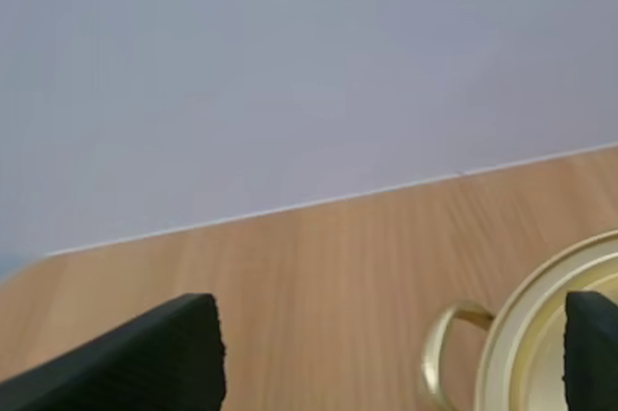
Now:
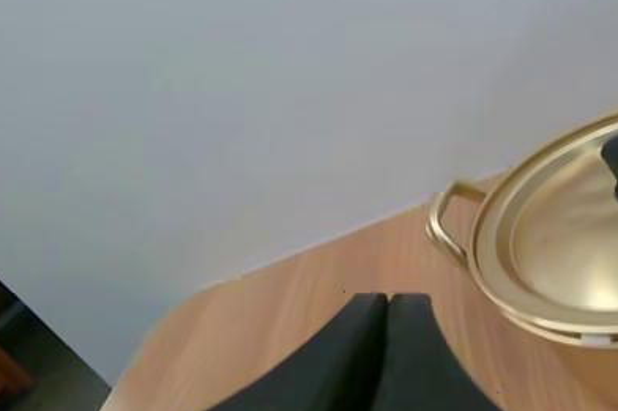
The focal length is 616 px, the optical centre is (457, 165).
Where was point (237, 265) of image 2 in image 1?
[103, 229]
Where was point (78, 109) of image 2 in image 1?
out of view
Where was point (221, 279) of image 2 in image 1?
[79, 241]
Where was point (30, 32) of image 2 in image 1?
out of view
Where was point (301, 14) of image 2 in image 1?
out of view
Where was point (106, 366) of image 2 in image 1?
out of view
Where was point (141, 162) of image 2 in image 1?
out of view
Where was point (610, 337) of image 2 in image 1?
out of view
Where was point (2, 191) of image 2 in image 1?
out of view
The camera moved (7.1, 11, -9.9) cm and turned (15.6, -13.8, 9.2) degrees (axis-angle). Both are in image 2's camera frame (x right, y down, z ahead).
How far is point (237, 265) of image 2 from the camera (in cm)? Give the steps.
Same point in image 1: (103, 229)
Lens distortion: small
With the camera's turn undone = (103, 229) rotated by (-15.6, 13.8, -9.2) degrees = (288, 437)
Disparity in y = 437 - 265 = 172 px
Pixels from centre = 437 - 165 = 272 px
Depth = (focal length * move down - pixels from centre * move ahead) / disparity = (616 * 11 - 272 * (-9.9)) / 172 = (6776 - (-2692.8)) / 172 = 9468.8 / 172 = 55.1 cm
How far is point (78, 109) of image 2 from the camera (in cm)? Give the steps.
Same point in image 1: out of view, so can't triangulate
Depth ~ 47.7 cm
